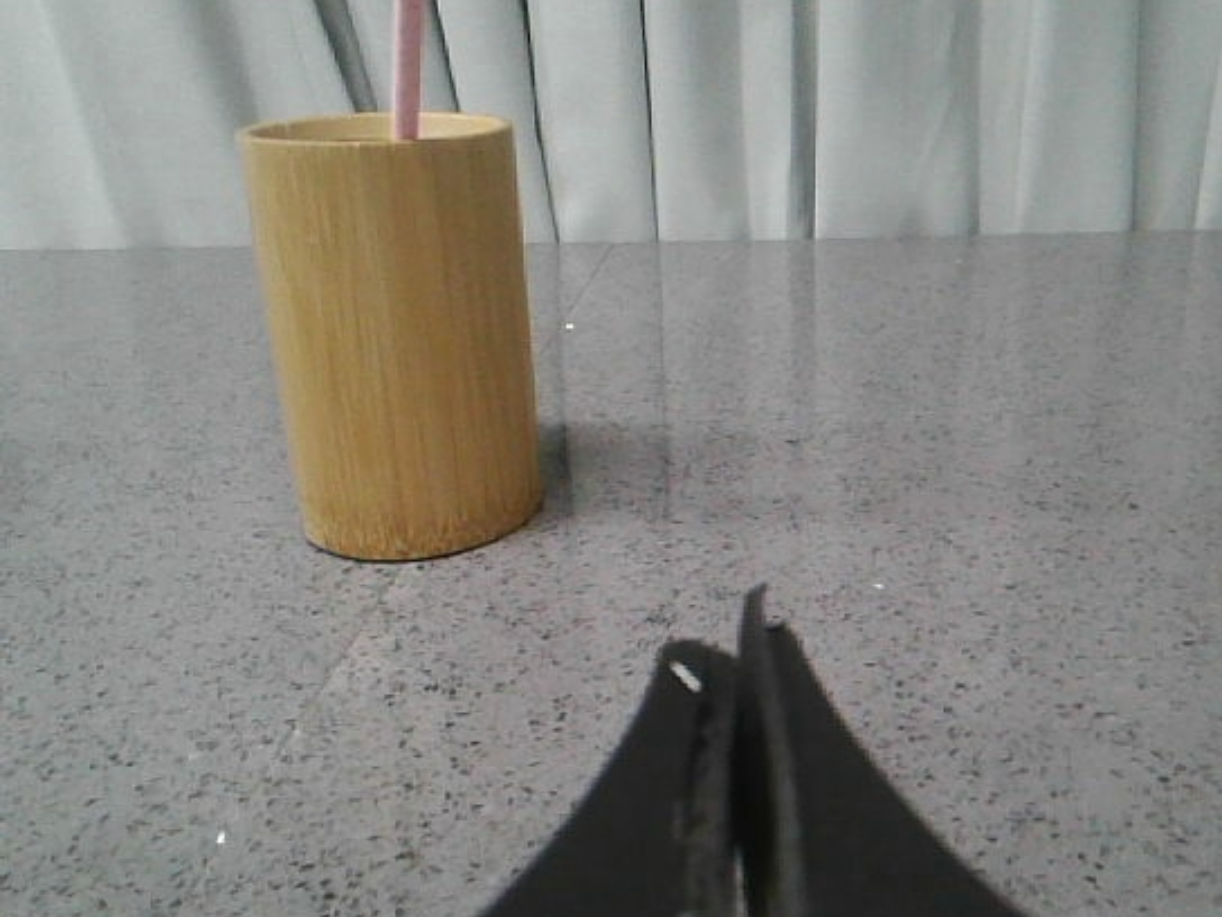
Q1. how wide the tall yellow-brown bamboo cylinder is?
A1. About 78 millimetres, judging by the image.

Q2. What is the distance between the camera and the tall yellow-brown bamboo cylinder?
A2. 314 millimetres, roughly.

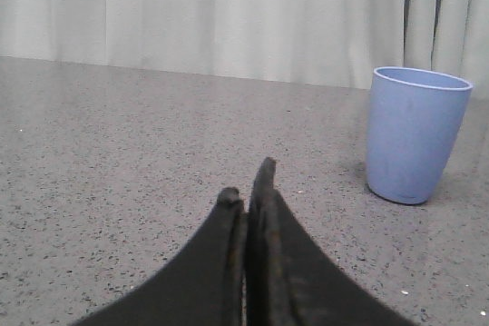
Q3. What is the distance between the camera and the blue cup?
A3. 343 millimetres, roughly.

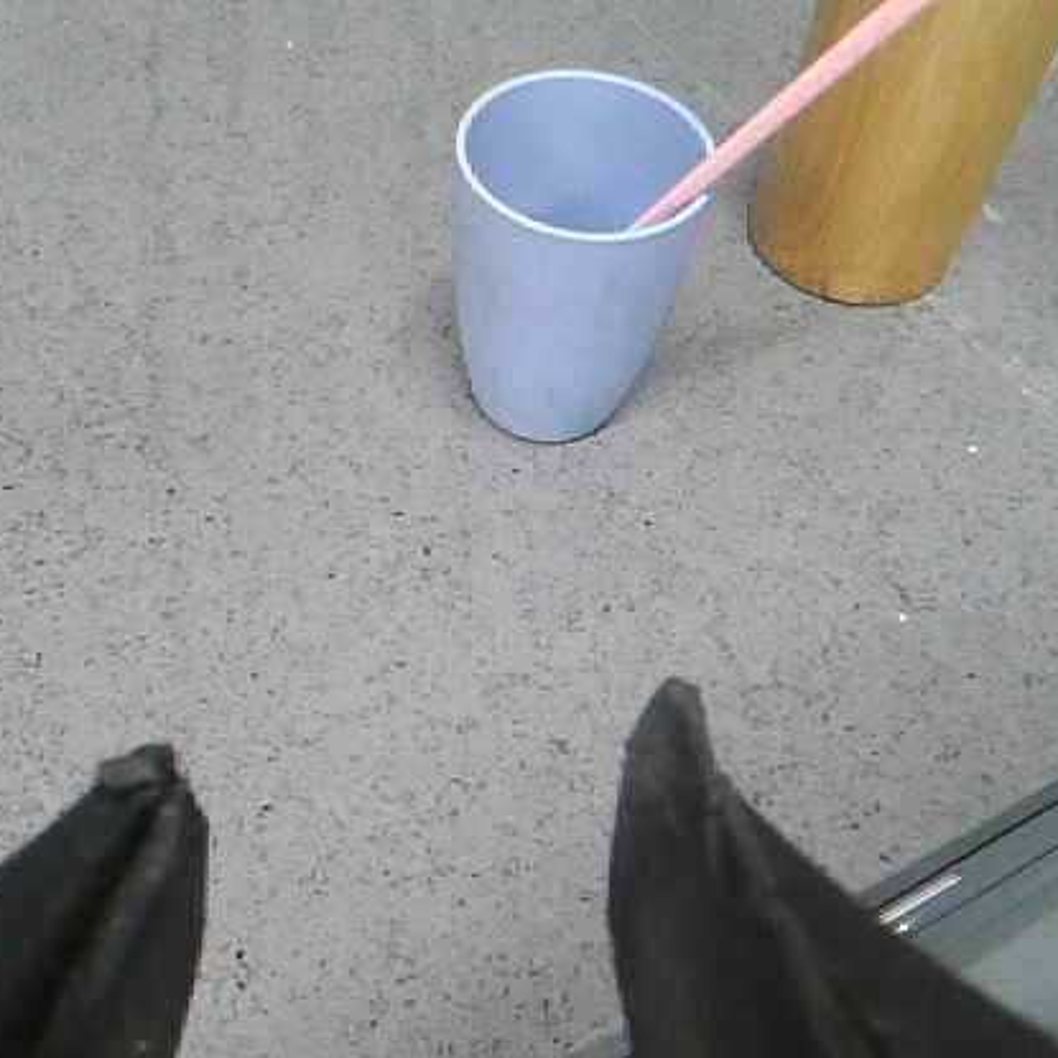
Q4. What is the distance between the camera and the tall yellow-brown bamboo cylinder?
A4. 449 millimetres, roughly.

